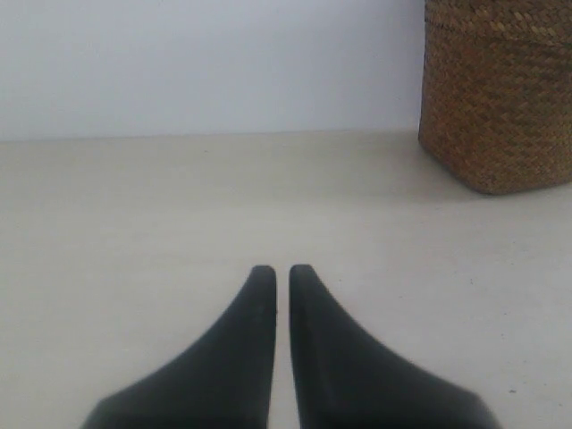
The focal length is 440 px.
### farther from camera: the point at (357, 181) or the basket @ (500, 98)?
point at (357, 181)

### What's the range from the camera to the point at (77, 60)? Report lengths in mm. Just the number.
616

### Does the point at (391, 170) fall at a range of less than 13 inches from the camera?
No.

